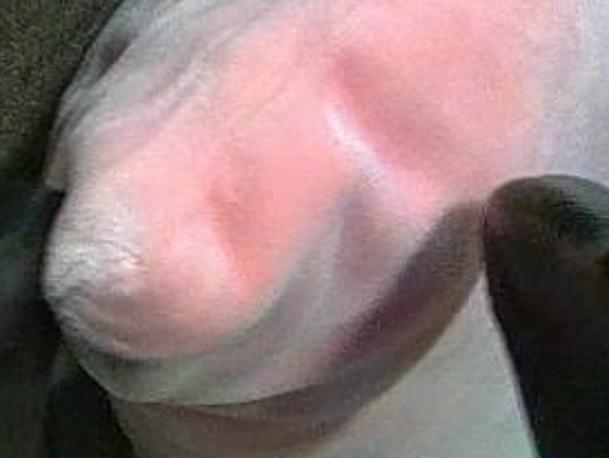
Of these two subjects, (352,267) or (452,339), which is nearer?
(352,267)

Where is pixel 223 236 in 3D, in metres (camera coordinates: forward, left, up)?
(0.086, 0.008, -0.001)

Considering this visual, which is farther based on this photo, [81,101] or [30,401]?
[81,101]

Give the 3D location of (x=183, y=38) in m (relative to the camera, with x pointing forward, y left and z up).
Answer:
(0.102, 0.014, 0.022)

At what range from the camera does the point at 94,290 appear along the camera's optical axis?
0.082 metres

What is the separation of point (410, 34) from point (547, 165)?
0.099ft

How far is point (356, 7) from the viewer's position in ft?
0.332

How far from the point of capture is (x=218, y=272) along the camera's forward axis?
3.34 inches

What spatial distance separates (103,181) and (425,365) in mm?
65

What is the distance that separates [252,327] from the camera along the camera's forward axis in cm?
9.0

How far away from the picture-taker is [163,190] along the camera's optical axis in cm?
8.5

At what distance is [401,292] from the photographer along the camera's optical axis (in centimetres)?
10.9

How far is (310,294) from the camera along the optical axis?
0.316ft

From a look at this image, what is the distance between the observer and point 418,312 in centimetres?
11.6

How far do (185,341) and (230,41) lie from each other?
3.3 centimetres

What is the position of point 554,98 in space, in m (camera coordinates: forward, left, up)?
(0.120, -0.032, 0.017)

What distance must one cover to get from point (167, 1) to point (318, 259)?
4.5cm

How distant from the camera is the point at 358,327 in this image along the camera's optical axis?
0.359 feet

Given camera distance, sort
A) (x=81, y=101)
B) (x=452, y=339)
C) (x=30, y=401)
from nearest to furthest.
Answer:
1. (x=30, y=401)
2. (x=81, y=101)
3. (x=452, y=339)

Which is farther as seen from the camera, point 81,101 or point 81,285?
point 81,101

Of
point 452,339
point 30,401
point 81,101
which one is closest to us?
point 30,401
